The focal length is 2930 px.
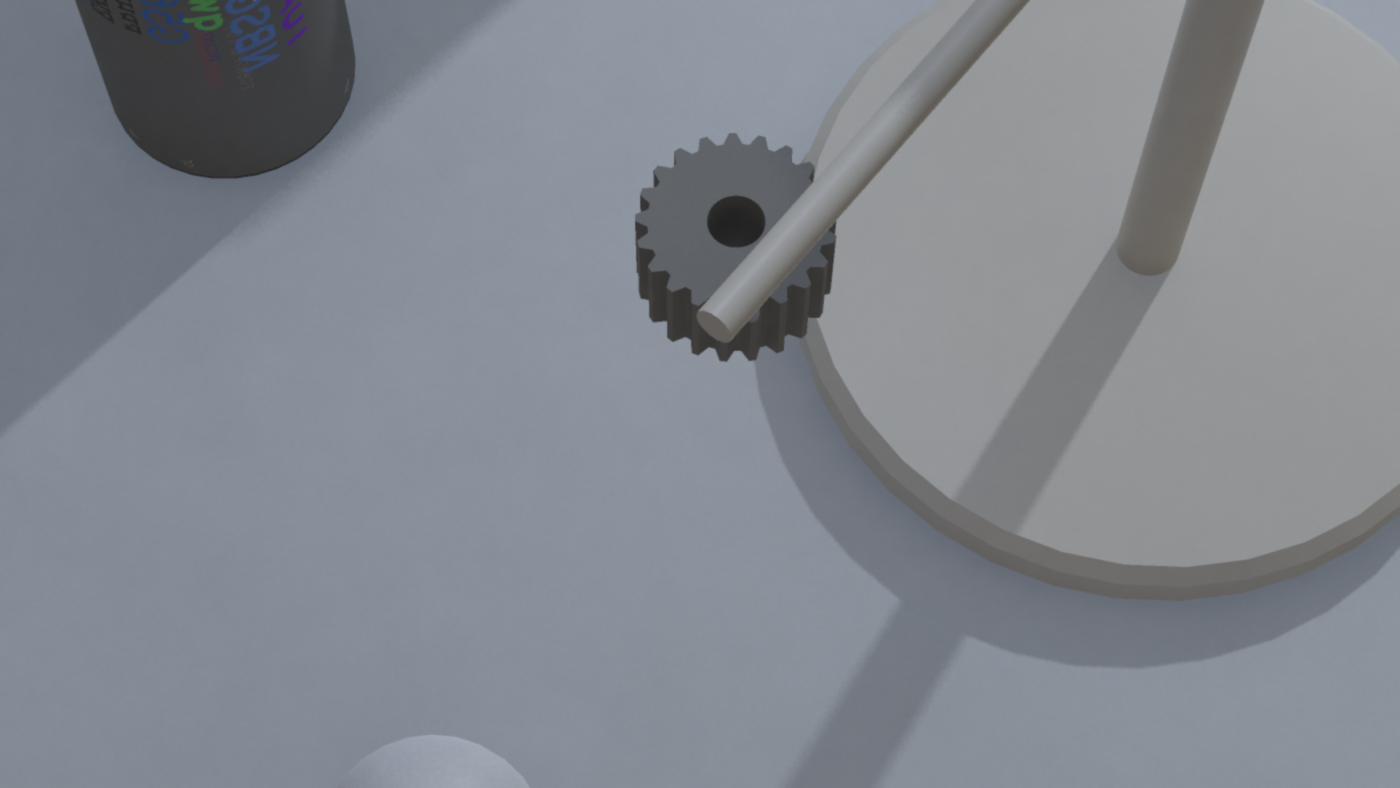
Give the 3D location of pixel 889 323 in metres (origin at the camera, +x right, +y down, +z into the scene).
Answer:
(0.038, -0.014, 0.595)

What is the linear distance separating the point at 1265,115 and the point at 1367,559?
0.097 m

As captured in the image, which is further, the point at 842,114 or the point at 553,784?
the point at 842,114

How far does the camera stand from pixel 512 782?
0.536 metres

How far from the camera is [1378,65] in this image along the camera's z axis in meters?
0.621

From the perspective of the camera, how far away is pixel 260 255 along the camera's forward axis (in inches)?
24.29

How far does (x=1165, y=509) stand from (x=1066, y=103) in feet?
0.306

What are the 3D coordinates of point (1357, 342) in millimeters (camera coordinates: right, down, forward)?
(133, -10, 594)

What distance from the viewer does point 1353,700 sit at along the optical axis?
0.577 m

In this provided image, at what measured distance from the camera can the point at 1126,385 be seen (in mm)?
590

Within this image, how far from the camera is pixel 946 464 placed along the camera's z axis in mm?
583

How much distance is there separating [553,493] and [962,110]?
11.8 centimetres

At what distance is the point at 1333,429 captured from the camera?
0.586 metres

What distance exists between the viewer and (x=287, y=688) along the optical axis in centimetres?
57.7

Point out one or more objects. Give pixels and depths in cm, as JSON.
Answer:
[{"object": "gear", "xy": [717, 236], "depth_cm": 38.8}]

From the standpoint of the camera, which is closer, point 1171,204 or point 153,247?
point 1171,204

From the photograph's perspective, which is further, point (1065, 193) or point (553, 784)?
point (1065, 193)

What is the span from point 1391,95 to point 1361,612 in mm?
112
